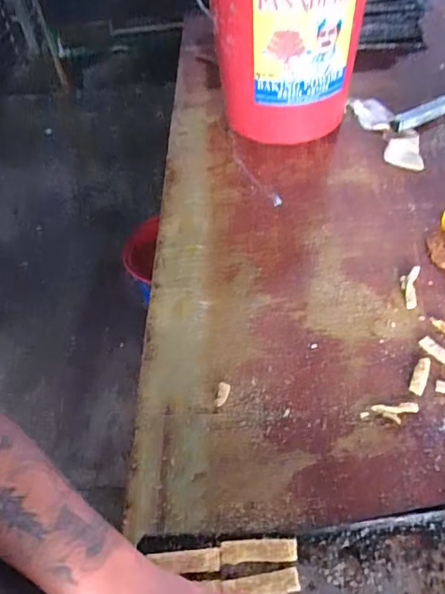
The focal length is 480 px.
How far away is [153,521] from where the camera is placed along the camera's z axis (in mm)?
529

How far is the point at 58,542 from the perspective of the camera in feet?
1.126

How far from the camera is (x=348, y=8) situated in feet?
2.858

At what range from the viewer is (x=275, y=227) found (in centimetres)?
87.8

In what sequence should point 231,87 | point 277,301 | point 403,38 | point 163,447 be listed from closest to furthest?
point 163,447 < point 277,301 < point 231,87 < point 403,38

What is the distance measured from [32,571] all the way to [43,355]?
161.9 cm

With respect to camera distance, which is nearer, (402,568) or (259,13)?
(402,568)

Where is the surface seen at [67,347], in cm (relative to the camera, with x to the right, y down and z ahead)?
(-59.2, 19.3, 184.8)

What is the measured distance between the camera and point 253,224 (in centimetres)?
88.5

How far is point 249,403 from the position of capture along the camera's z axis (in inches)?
24.81

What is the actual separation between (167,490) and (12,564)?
0.764 feet

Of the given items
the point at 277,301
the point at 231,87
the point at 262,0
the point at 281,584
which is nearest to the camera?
the point at 281,584

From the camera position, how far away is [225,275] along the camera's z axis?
79.9 cm

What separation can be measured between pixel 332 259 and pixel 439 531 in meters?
0.450

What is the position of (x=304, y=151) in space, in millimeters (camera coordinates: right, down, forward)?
(175, -310, 1032)

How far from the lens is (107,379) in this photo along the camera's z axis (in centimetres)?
171.9

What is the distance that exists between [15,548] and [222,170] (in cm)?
83.4

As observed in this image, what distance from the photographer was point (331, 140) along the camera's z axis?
1.056m

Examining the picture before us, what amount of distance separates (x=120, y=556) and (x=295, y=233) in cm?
62.7

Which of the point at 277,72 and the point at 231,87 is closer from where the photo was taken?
the point at 277,72

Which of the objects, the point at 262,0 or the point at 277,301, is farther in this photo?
the point at 262,0

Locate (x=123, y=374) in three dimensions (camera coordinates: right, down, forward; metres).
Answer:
(-0.350, 0.275, 1.709)

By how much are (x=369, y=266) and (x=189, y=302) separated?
0.969 feet
